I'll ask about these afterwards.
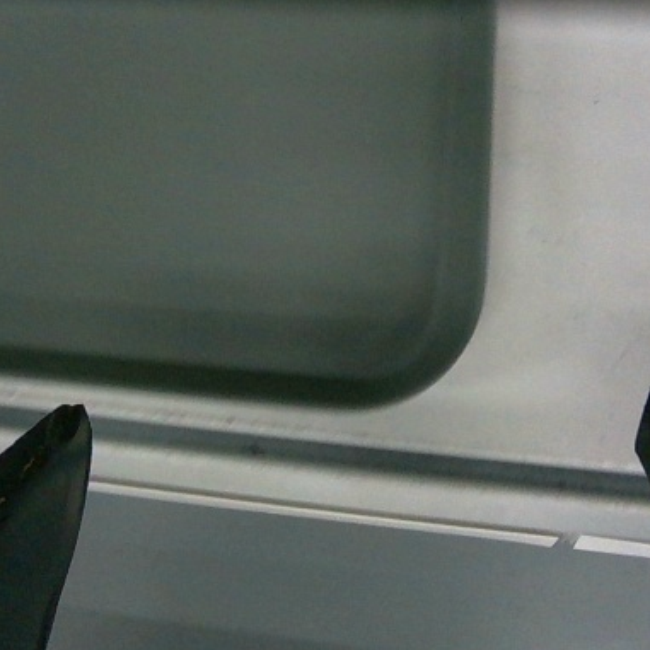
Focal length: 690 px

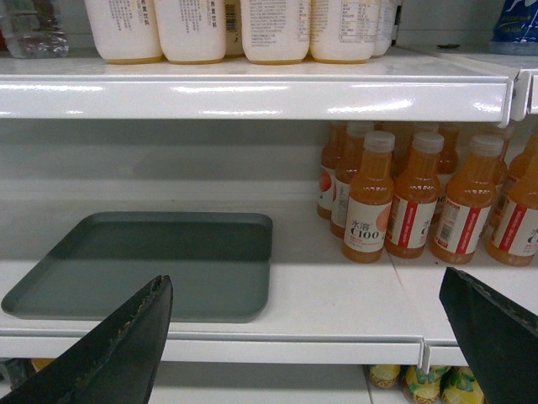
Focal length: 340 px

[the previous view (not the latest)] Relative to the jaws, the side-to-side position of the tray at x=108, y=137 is 7 centimeters to the left.
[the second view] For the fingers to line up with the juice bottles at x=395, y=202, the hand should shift 17 centimeters to the right.
